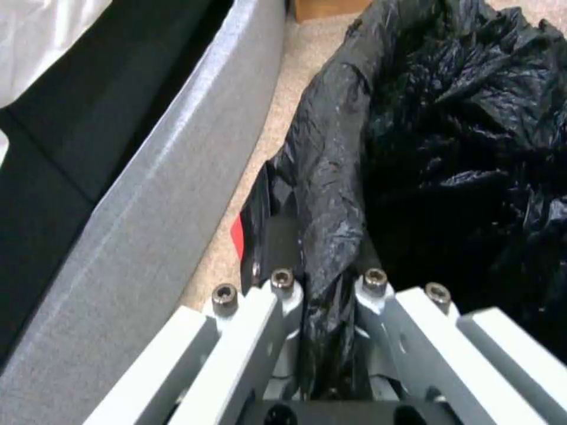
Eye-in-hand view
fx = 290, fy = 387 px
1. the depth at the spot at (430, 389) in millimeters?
around 69 mm
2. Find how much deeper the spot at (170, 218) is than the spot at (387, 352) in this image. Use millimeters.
around 354 mm
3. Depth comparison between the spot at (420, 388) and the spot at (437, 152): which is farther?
the spot at (437, 152)
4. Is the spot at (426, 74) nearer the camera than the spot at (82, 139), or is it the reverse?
the spot at (426, 74)
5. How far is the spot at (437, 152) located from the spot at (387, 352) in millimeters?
around 127 mm
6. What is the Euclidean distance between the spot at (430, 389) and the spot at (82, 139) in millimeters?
around 403 mm
